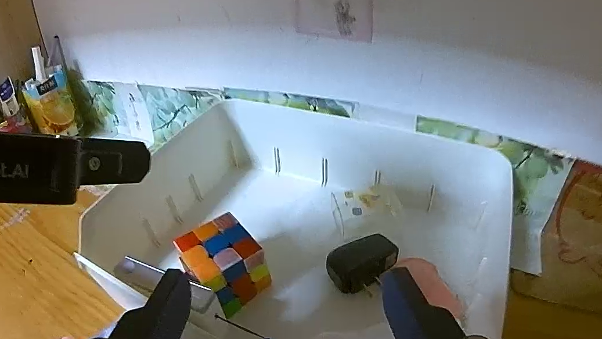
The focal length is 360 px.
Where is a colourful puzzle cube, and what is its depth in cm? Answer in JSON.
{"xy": [219, 253], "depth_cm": 26.6}
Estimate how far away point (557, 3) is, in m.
0.187
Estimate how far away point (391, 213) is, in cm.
32.4
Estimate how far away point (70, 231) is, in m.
0.379
